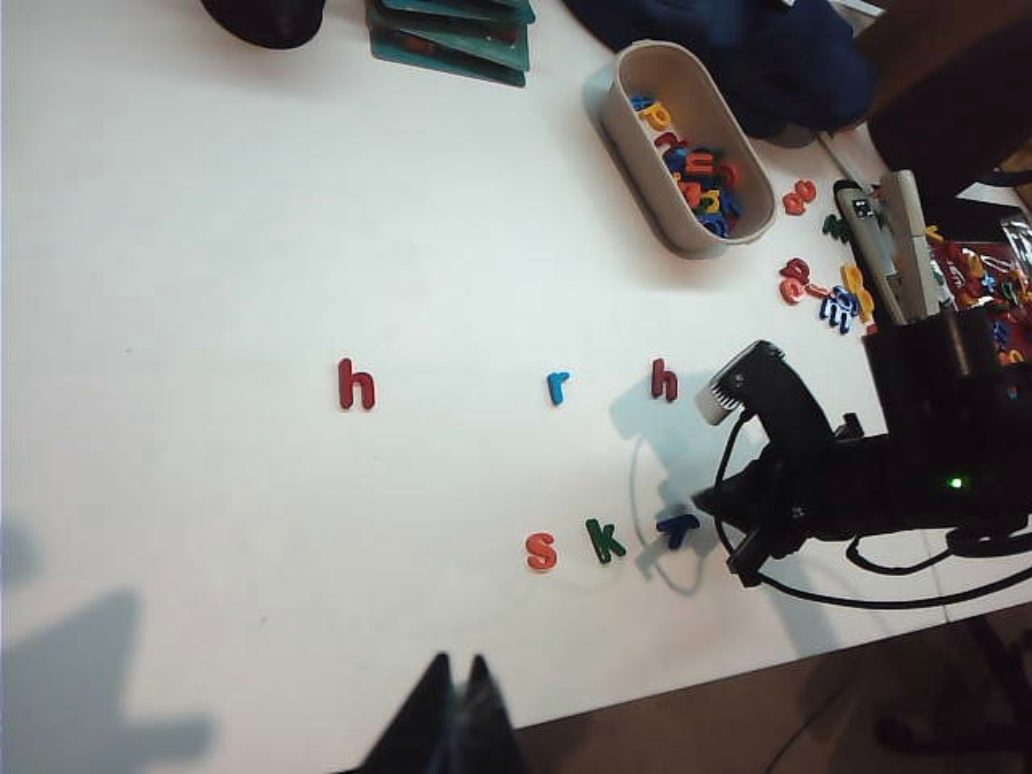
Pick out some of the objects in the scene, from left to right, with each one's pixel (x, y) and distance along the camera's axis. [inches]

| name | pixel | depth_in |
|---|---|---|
| red letter h | [347, 378] | 18.0 |
| red letter s | [542, 557] | 19.0 |
| red letter h | [663, 381] | 22.8 |
| beige plastic container | [700, 113] | 26.0 |
| dark blue cap | [778, 65] | 25.6 |

